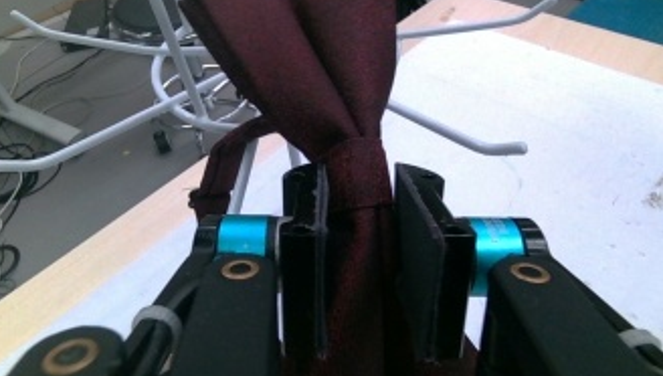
What's the camera's distance to the point at (401, 91)?

47.9 centimetres

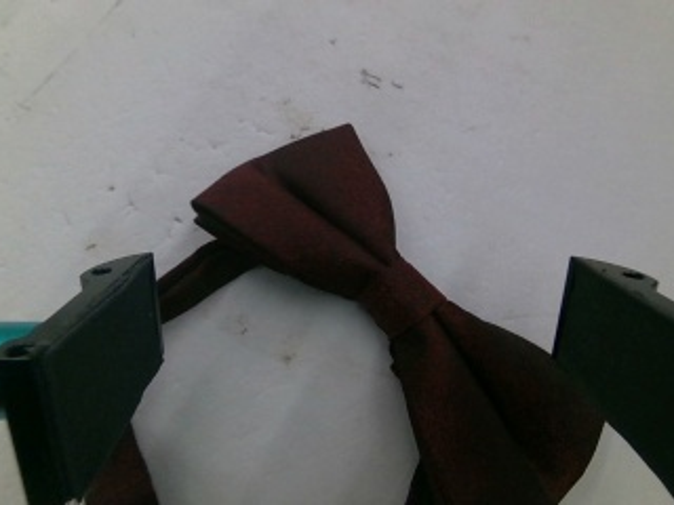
What's the camera's distance to the point at (144, 442)?

12.3 centimetres

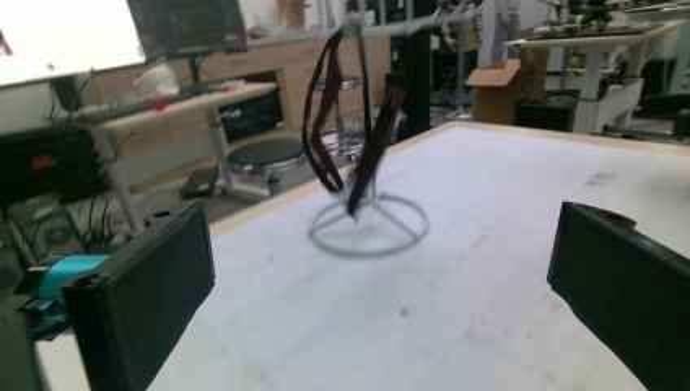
What's the camera's distance to the cardboard box @ (497, 87)?

222.4 centimetres

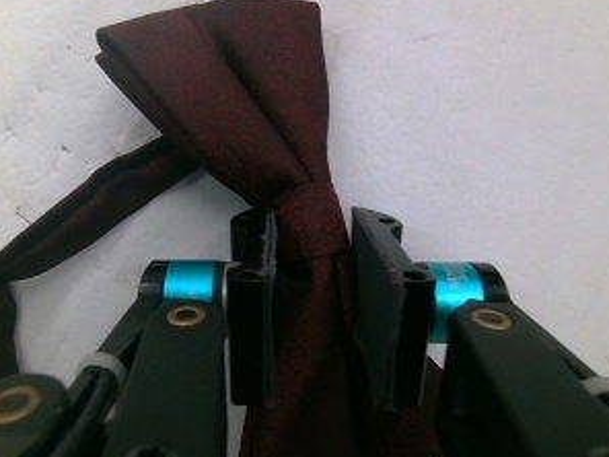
What's the camera's distance to the thin neck strap @ (40, 245)?

10.4 centimetres

